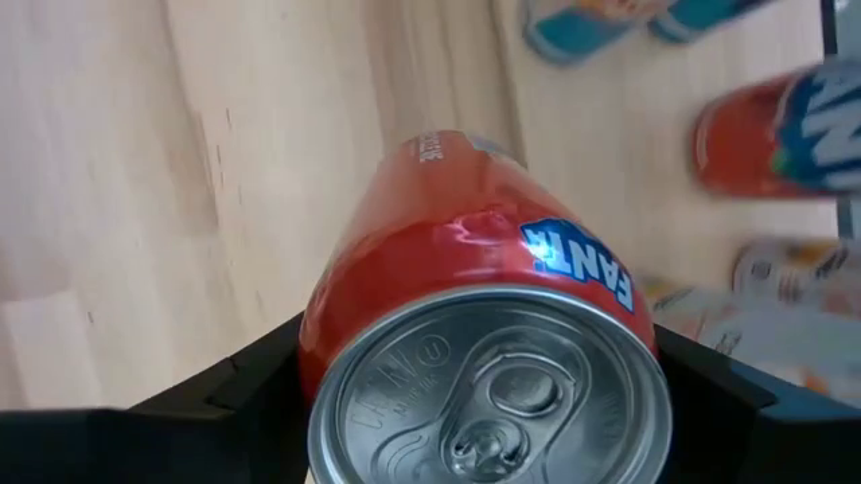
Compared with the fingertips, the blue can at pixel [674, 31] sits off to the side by 12.6 cm right.
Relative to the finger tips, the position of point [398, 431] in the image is lower.
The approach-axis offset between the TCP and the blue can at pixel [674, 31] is 16.9 cm.
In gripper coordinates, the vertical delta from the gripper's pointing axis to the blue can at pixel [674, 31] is 8.2 cm up.
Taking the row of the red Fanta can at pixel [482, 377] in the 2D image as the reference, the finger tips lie above it.
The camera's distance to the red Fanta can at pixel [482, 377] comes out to 7.0 cm.
